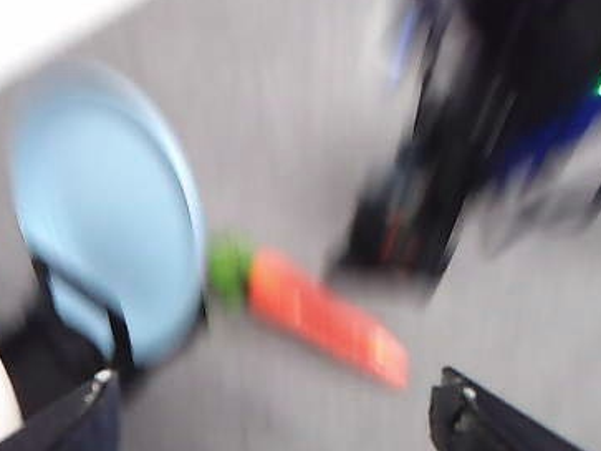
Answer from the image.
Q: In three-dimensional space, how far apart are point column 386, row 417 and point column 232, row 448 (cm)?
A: Approx. 11.0 cm.
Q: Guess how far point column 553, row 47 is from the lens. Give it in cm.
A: Approx. 33.8 cm.
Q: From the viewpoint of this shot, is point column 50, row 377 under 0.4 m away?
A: Nope.
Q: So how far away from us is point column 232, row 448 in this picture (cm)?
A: Approx. 52.0 cm.
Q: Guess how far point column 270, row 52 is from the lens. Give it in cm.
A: Approx. 84.0 cm.
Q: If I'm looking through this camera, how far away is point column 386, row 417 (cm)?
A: Approx. 52.9 cm.
